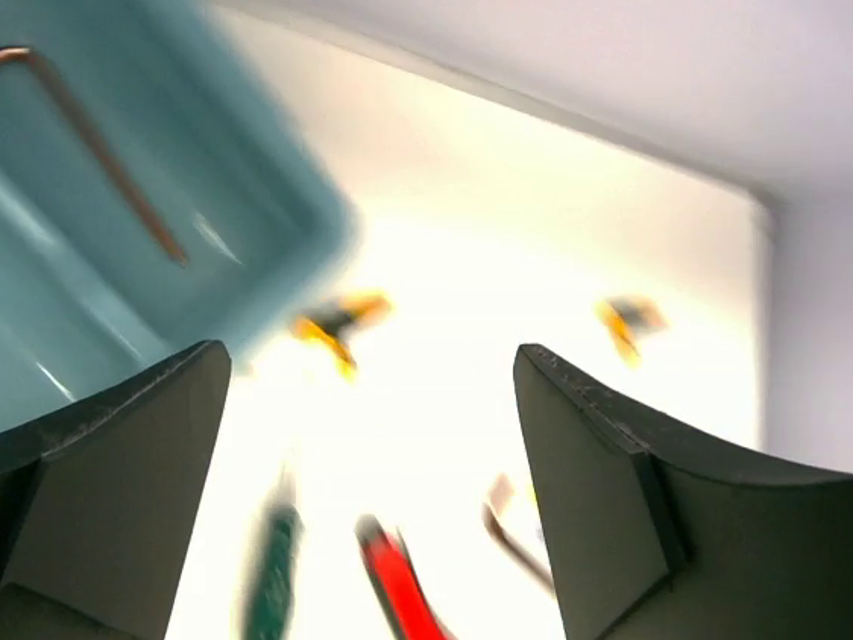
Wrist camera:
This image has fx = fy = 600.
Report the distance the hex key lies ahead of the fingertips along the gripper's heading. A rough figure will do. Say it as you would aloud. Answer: twenty-five centimetres
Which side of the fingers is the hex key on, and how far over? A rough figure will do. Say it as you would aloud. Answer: twenty-two centimetres to the left
